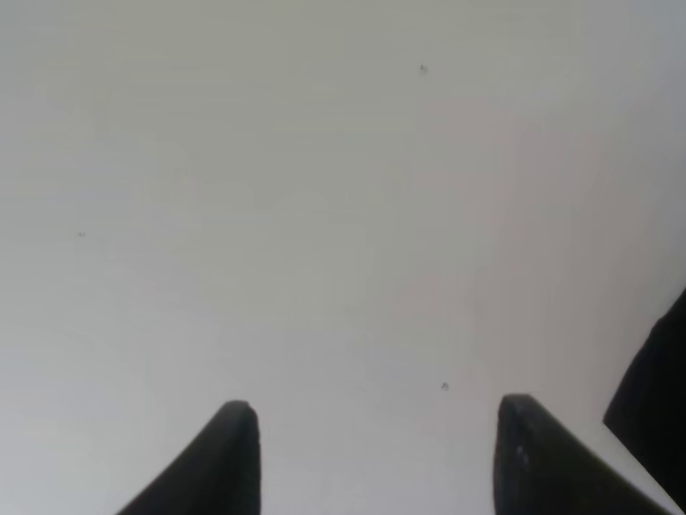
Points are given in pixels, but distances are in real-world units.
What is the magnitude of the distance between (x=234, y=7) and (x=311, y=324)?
0.133m

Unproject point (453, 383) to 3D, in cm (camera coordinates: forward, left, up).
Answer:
(25.2, -4.1, -4.7)

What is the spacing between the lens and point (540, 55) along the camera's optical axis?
0.265 m

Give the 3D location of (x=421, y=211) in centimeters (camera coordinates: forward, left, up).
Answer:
(26.1, -3.0, 1.8)

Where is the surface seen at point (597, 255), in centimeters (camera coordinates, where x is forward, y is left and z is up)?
(25.3, -9.4, 0.1)

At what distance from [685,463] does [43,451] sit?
0.763 feet

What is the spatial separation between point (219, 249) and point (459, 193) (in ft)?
0.314

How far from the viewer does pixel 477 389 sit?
251 millimetres

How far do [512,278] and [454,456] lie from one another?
0.069 meters

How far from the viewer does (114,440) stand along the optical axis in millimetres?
261

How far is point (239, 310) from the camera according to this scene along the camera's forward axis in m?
0.263

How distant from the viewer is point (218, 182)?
27.0 cm

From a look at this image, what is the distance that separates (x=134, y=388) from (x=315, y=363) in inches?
2.77

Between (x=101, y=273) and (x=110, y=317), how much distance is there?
1.8 centimetres

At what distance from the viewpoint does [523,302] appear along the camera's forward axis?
254 mm

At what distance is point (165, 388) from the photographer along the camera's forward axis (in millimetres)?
262

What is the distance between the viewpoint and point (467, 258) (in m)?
0.257

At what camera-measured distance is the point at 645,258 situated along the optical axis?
0.252m
